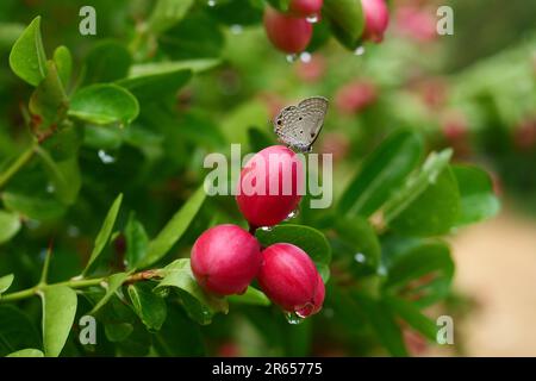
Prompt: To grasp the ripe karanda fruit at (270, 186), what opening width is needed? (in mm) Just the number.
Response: 15

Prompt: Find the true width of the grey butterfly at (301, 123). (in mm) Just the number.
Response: 11

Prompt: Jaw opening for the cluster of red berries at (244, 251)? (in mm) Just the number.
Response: 34

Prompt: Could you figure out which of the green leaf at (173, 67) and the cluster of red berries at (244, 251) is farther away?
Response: green leaf

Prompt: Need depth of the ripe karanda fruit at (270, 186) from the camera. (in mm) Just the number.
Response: 292

